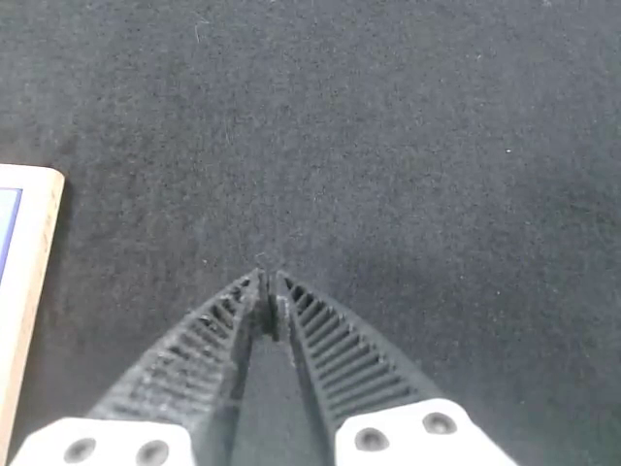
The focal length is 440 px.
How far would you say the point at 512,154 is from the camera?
186 millimetres

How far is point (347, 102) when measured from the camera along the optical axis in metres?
0.191

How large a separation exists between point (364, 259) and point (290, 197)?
0.127 feet

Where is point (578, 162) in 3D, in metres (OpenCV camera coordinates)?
(0.115, -0.027, 0.185)

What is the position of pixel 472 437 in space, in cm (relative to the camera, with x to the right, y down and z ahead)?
(2.9, 3.7, 7.7)

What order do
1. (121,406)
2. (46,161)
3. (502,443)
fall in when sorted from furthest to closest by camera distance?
(46,161), (502,443), (121,406)

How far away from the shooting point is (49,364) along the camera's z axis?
161mm

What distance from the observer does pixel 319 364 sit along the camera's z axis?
96 mm

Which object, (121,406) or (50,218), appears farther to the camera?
(50,218)

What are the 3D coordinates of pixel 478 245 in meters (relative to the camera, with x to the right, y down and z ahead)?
(0.069, 0.007, 0.175)

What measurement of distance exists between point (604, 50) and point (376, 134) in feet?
0.375

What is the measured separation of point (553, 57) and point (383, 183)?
0.327ft

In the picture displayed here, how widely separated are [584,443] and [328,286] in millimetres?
107

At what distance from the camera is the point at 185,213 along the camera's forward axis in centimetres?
17.6

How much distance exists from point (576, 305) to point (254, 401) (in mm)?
127

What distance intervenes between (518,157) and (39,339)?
0.201 meters

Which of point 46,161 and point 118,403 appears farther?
point 46,161

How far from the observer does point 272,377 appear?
0.161m

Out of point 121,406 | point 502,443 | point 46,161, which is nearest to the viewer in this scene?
point 121,406

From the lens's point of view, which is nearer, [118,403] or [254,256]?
[118,403]

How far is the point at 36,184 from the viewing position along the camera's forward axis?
0.565ft

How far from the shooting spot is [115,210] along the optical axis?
0.176 m

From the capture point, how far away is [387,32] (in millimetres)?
200
